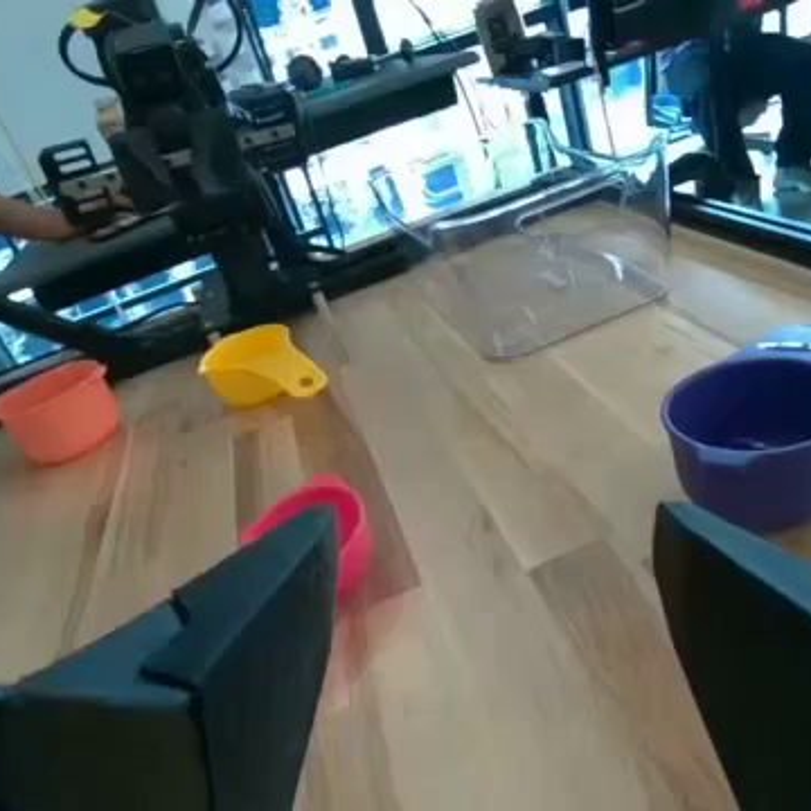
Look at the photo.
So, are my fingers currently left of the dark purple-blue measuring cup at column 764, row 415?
Yes

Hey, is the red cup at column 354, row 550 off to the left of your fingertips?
Yes

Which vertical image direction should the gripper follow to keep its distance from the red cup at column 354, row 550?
Up

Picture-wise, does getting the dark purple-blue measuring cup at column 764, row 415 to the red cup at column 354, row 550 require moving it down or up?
Down

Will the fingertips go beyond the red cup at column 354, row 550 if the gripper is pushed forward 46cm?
Yes

